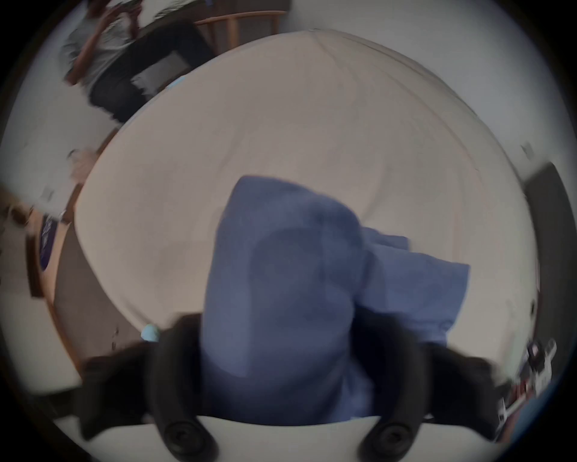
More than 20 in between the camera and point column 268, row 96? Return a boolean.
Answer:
false
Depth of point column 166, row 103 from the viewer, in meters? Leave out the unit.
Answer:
0.217
